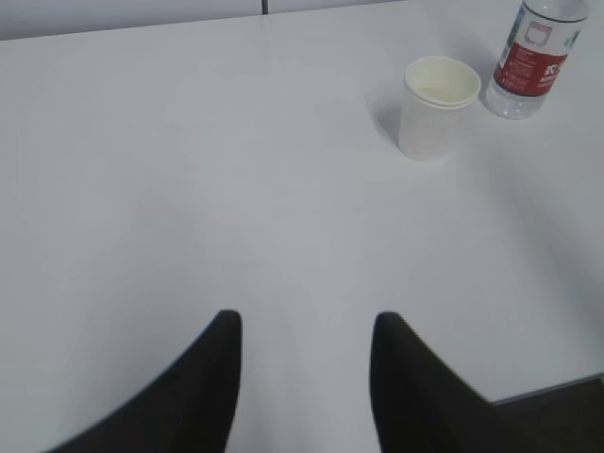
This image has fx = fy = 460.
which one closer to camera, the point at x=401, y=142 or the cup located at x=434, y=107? The cup located at x=434, y=107
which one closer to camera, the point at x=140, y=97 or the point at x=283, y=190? The point at x=283, y=190
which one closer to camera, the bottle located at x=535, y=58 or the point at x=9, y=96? The bottle located at x=535, y=58
